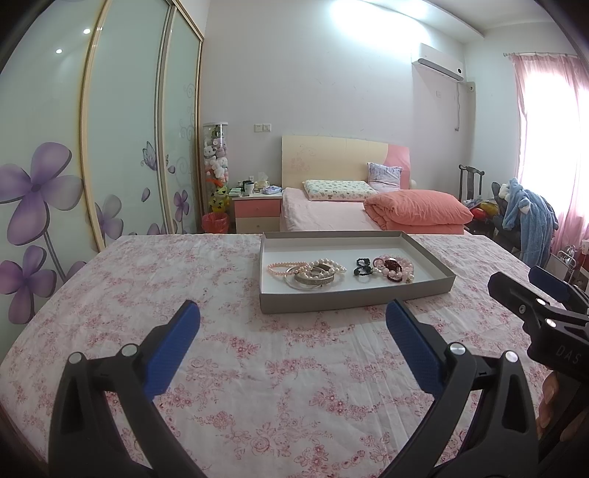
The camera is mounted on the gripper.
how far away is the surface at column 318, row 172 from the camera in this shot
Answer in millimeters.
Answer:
approx. 2277 mm
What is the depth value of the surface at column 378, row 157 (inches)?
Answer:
approx. 89.3 in
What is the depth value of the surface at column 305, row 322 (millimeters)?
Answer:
approx. 281 mm
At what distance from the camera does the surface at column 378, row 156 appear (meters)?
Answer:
approx. 2.262 m
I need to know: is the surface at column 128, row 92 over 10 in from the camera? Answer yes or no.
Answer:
yes
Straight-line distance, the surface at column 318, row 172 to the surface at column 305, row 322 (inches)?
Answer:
approx. 85.3 in
